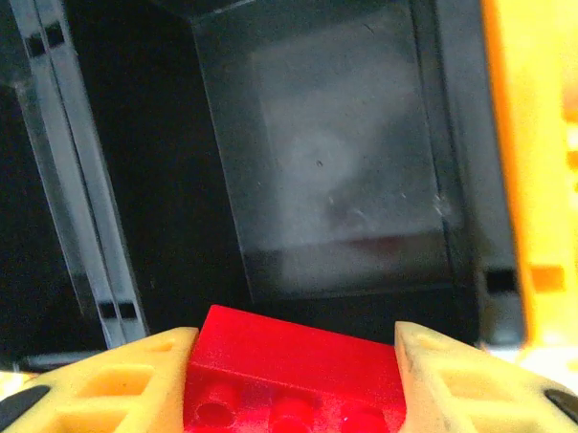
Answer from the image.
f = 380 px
Distance, the red plastic brick near (x=291, y=366) to the yellow wall near (x=521, y=126)? (Unit: millimetres) Reply in plain English. Answer: Straight-line distance, the red plastic brick near (x=291, y=366) to the yellow wall near (x=521, y=126): 72 mm.
what depth is the red plastic brick near (x=291, y=366) at
(Unit: millimetres) Use a full sentence. Answer: The red plastic brick near (x=291, y=366) sits 79 mm from the camera.
Is the surface at (x=210, y=122) located more distant from the camera compared to the surface at (x=509, y=156)? Write 1 for yes and 0 for no. Answer: 1
is the surface at (x=105, y=390) further away than 50 mm from cam
Write 1 for yes and 0 for no. Answer: 1
Distance from the surface at (x=473, y=277) to the surface at (x=53, y=140)? (Unit: millimetres) Reply in plain English. Answer: Straight-line distance, the surface at (x=53, y=140) to the surface at (x=473, y=277): 133 mm.
Give me the depth of the yellow wall near (x=521, y=126). (Unit: millimetres) Use a full sentence. Answer: The picture puts the yellow wall near (x=521, y=126) at a depth of 81 mm.
Estimate the distance between the camera and the surface at (x=473, y=277). (Unit: millimetres) Use a full sentence. Answer: By my estimate, the surface at (x=473, y=277) is 95 mm from the camera.
